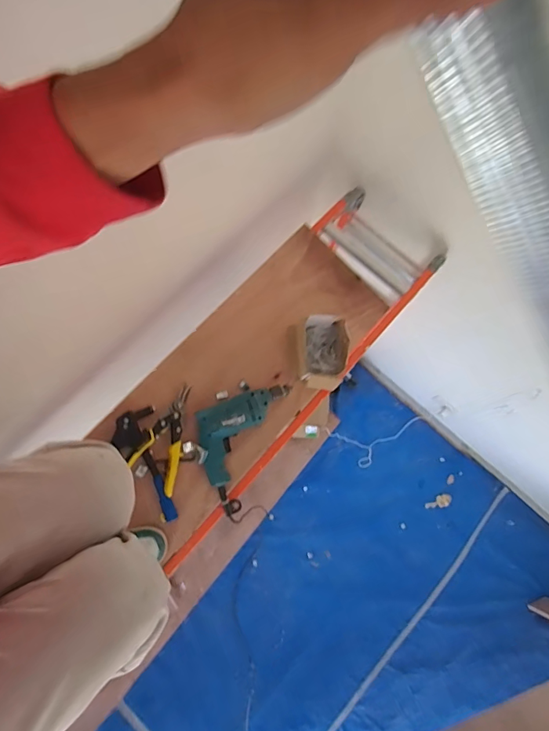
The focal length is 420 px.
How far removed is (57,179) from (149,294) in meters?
0.85

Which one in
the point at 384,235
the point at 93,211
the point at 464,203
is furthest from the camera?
the point at 384,235

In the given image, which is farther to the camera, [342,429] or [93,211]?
[342,429]

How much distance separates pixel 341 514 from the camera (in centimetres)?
208.3

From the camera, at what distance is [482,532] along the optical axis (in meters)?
2.09

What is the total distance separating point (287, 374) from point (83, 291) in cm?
47.7

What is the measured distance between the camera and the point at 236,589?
6.605 ft

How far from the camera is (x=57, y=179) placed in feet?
0.68

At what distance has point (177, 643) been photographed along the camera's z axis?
203.2 cm

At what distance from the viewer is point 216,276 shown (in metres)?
1.14

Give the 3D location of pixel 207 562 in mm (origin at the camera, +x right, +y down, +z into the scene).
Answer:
(-290, 857, 1828)

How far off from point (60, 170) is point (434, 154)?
1.04 meters

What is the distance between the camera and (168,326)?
1109mm

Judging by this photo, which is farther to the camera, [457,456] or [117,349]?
[457,456]

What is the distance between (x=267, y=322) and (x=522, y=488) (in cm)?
172.4

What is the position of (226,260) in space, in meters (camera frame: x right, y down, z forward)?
(-0.130, -0.285, 1.145)

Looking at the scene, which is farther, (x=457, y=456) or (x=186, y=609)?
(x=457, y=456)

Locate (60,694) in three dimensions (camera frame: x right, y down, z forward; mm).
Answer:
(-188, 288, 369)

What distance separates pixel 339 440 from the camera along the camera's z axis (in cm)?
214.4

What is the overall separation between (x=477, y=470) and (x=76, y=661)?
216.6cm

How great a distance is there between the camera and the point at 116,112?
0.16 metres

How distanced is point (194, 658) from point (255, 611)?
0.37m

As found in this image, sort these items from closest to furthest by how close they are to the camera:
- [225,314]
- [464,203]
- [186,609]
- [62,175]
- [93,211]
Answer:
[62,175] → [93,211] → [225,314] → [464,203] → [186,609]
